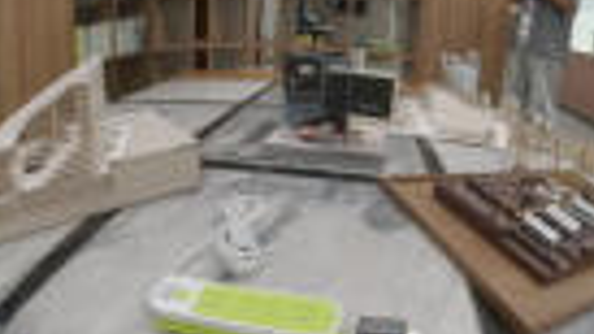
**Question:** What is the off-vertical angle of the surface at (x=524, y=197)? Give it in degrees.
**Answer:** 89

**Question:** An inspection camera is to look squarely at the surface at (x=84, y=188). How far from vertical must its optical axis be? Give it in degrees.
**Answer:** 89

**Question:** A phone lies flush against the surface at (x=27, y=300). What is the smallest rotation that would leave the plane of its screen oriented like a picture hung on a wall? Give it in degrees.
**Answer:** 90

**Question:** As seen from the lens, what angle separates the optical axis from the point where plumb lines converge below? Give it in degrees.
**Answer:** 69

